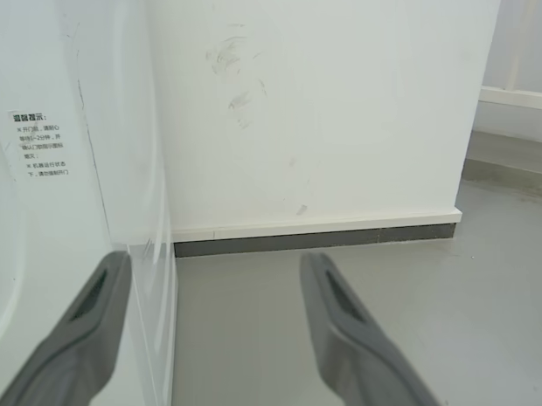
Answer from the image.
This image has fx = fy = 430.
Prompt: Which sits in front relative to the camera, point (459,115) or point (86,200)?
Response: point (86,200)

Prompt: Which is at a greater distance from the camera, point (290,324) or point (503,105)?
Response: point (503,105)

Prompt: does the camera sit more than 180 centimeters from point (228,358)
Answer yes or no.
Response: no

Prompt: Depth reading at point (40,111)?
Response: 28.5 centimeters

Prompt: How far does point (290,324) sit from point (517,37)?
Response: 120.4 centimeters

